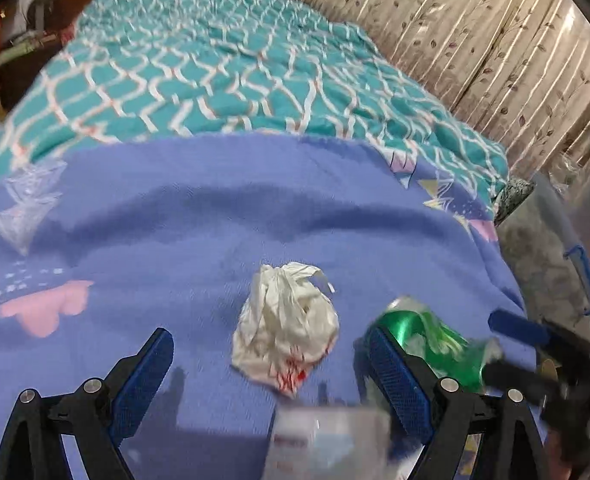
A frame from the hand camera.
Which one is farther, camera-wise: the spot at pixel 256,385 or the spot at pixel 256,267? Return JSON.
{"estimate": "spot at pixel 256,267"}
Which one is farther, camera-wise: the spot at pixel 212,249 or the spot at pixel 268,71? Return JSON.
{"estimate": "spot at pixel 268,71"}
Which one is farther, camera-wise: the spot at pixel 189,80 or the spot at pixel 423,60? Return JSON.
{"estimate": "spot at pixel 423,60"}
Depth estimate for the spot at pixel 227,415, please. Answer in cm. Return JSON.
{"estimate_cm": 13}
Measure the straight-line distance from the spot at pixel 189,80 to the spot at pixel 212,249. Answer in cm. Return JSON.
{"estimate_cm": 40}
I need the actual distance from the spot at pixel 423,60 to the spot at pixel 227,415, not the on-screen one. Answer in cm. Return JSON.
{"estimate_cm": 151}
